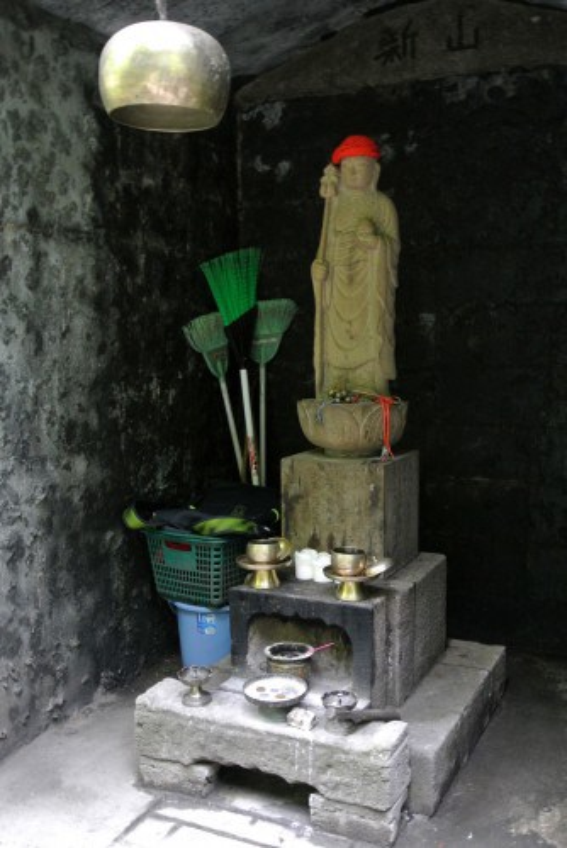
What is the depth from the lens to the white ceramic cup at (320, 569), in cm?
395.3
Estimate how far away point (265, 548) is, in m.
3.904
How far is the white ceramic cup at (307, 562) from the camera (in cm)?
398.6
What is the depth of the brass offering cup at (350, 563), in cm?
368.6
